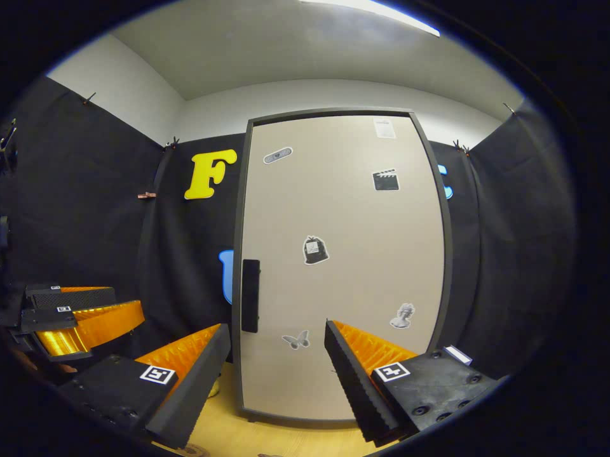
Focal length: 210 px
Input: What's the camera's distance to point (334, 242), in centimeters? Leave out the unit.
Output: 32.4
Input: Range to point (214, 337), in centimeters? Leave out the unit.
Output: 10.8
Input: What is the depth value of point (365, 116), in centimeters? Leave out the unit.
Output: 34.8
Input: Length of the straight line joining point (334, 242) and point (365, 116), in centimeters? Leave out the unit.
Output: 29.6
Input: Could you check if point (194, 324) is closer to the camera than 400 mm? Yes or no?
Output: No
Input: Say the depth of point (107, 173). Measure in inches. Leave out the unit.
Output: 22.9
